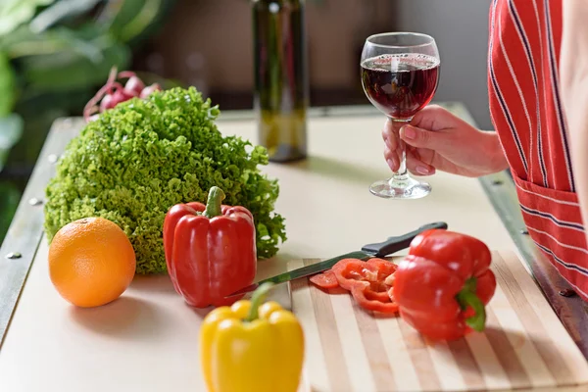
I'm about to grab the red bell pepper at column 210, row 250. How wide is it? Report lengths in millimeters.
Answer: Just about 83 mm.
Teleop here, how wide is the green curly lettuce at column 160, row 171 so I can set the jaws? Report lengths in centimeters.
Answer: Looks like 21.6 cm.
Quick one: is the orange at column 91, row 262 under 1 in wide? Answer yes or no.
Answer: no
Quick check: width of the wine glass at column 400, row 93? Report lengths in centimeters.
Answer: I'd put it at 6.4 cm.
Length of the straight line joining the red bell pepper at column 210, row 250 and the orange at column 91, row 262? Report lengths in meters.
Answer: They're about 0.110 m apart.
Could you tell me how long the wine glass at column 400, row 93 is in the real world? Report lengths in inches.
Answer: Looks like 6.3 in.
